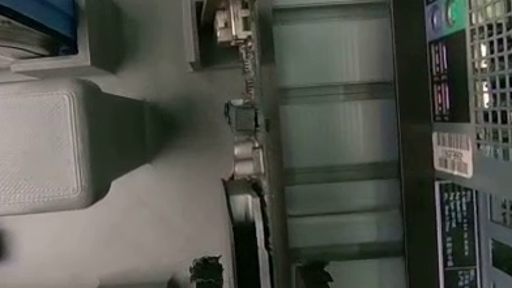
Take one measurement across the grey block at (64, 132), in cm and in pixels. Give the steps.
Physical size: about 2.8 cm
Edges: (60, 80), (72, 208)
Apparent size = sqrt((72 - 60)^2 + (208 - 80)^2) = 129 px
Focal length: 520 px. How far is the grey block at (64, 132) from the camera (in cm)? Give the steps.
Depth = focal length * physical size / apparent size = 520 * 2.8 / 129 = 11.3 cm
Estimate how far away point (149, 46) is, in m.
0.250
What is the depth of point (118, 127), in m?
0.156
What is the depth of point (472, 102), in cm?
19.8
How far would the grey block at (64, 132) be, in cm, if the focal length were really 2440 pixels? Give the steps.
Depth = focal length * physical size / apparent size = 2440 * 2.8 / 129 = 53.0 cm
